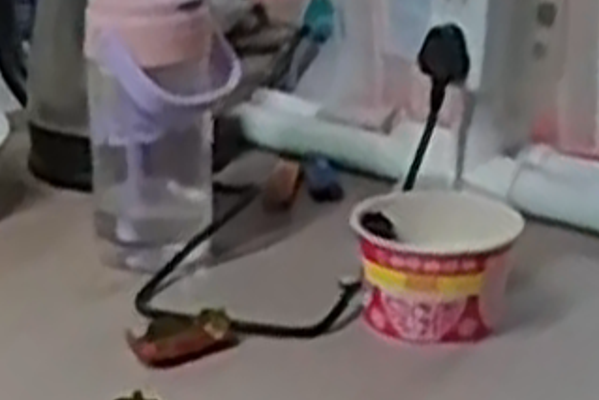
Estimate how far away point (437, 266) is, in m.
0.791
